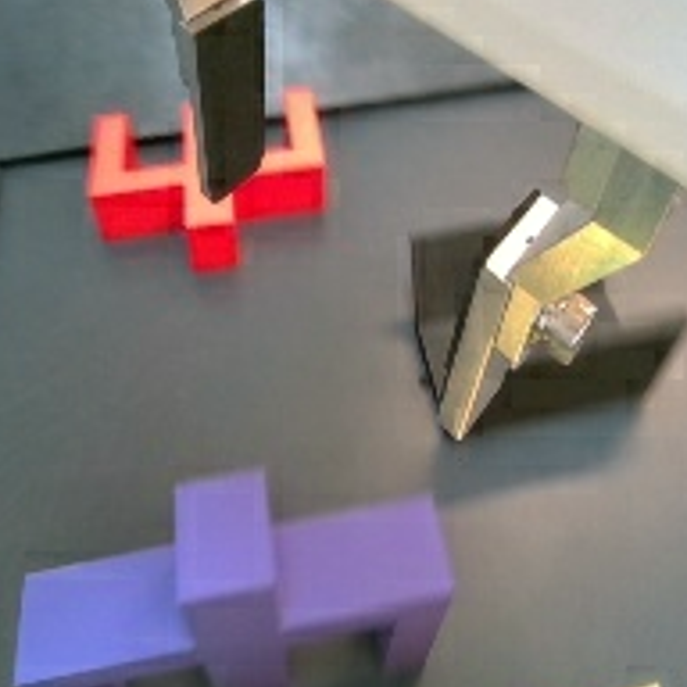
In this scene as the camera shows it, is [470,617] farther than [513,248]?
Yes

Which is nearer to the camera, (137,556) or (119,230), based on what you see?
(137,556)

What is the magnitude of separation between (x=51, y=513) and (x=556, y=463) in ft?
0.88

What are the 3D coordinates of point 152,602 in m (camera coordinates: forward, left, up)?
(0.193, 0.069, -0.070)

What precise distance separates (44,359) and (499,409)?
0.870 ft

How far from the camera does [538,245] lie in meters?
0.11

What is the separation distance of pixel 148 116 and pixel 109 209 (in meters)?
0.09

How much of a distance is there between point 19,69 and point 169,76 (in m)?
0.11

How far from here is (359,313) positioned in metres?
0.35

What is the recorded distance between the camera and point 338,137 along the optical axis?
0.44 meters

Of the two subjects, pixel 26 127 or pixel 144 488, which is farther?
pixel 26 127

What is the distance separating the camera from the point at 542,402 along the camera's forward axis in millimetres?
306

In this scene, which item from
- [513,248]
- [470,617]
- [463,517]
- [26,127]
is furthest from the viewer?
[26,127]

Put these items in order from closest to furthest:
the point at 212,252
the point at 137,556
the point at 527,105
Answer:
the point at 137,556 → the point at 212,252 → the point at 527,105

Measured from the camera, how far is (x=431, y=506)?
21.6 centimetres

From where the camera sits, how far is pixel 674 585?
0.902ft

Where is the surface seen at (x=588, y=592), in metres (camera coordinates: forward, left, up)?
(0.272, -0.117, -0.090)

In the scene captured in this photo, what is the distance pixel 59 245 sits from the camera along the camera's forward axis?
1.228 ft

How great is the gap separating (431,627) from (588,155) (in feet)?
0.53

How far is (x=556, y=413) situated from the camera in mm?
317

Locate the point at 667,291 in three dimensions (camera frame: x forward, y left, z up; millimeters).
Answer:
(368, -203, 24)

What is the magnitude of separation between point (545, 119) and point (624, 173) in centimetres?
39.1

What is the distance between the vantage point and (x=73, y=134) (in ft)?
1.36
